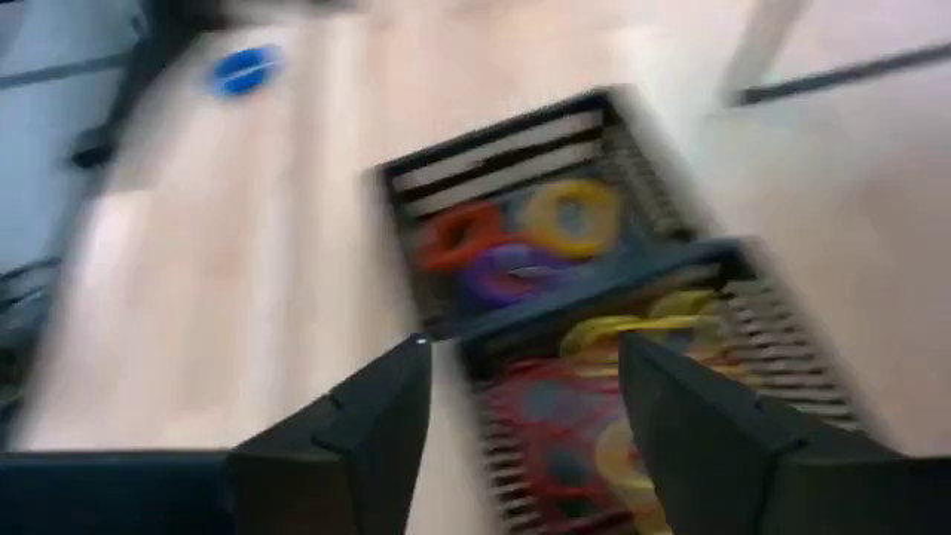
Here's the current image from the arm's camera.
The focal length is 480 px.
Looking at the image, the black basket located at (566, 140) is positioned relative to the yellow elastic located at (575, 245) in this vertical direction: up.
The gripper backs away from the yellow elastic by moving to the left.
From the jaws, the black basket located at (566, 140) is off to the right as seen in the photo.
